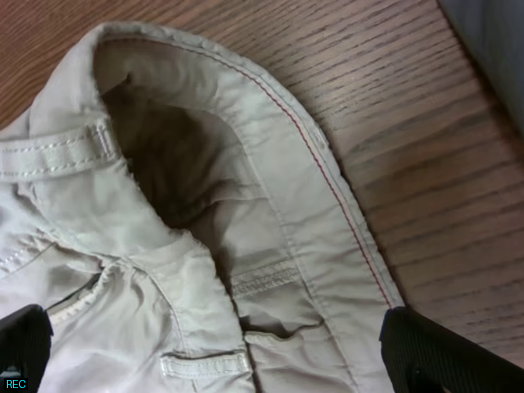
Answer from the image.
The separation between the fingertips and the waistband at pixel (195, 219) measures 9.4 cm.
